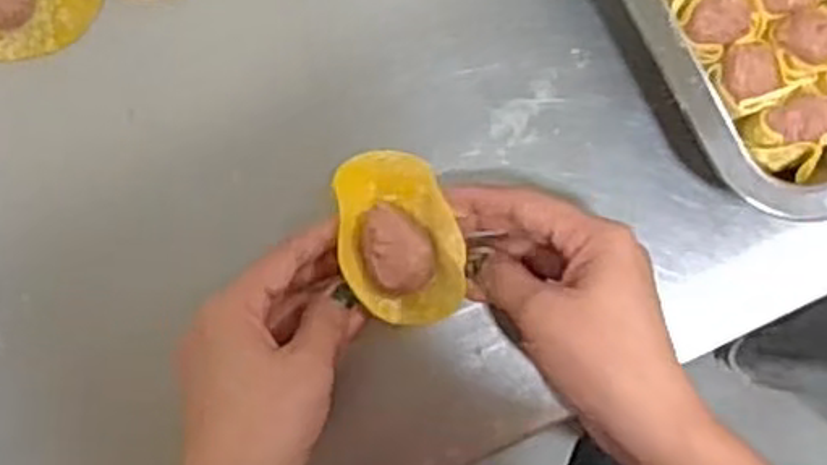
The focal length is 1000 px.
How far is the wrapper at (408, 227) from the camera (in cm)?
45.8
